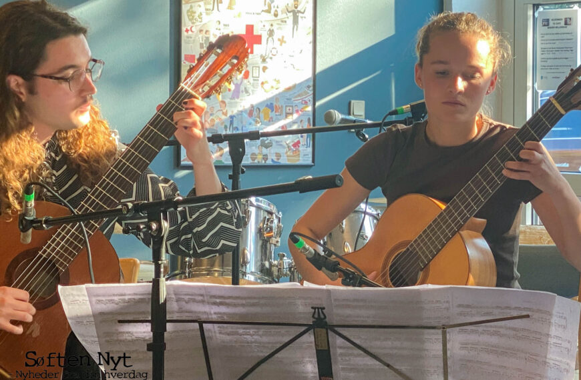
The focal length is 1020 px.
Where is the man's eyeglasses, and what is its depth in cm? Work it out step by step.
Location: (79, 75)
Endpoints: (33, 76), (102, 69)
Size in pixels = √((102 - 33)² + (76 - 69)²) = 69 px
Actual size ≈ 15.4 cm
Depth = focal length · actual size / size in pixels = 1020 · 15.4 / 69 = 227.7 cm
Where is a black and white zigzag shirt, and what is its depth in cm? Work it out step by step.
Location: (153, 187)
Endpoints: (46, 163), (238, 239)
Size in pixels = √((238 - 46)² + (239 - 163)²) = 206 px
Actual size ≈ 48.2 cm
Depth = focal length · actual size / size in pixels = 1020 · 48.2 / 206 = 238.7 cm
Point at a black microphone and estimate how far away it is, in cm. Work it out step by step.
Location: (27, 215)
Endpoints: (25, 243), (29, 184)
Size in pixels = √((29 - 25)² + (243 - 184)²) = 59 px
Actual size ≈ 11.0 cm
Depth = focal length · actual size / size in pixels = 1020 · 11.0 / 59 = 190.2 cm
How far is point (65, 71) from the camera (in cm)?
223.4
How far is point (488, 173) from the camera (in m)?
2.21
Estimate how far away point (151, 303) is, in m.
1.76
